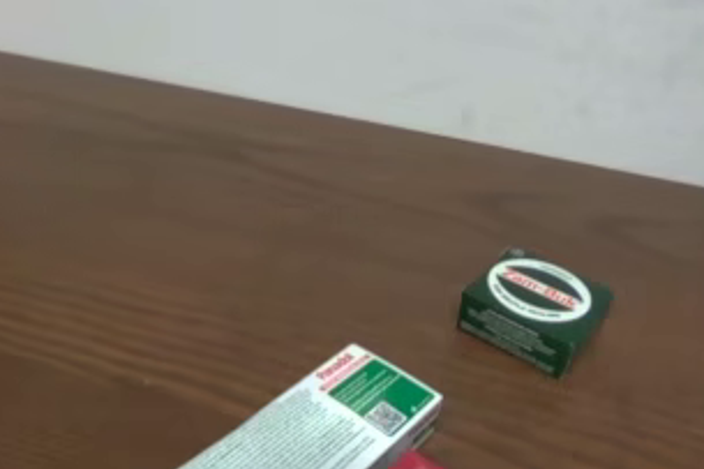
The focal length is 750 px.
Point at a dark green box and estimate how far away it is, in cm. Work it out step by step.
Location: (534, 310)
Endpoints: (476, 280), (590, 336)
Span in pixels = √((590 - 476)² + (336 - 280)²) = 127 px
Physical span ≈ 6.5 cm
Depth = focal length · physical span / span in pixels = 750 · 6.5 / 127 = 38.4 cm
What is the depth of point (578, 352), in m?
0.381
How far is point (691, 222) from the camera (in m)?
0.540
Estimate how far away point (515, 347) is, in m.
0.386
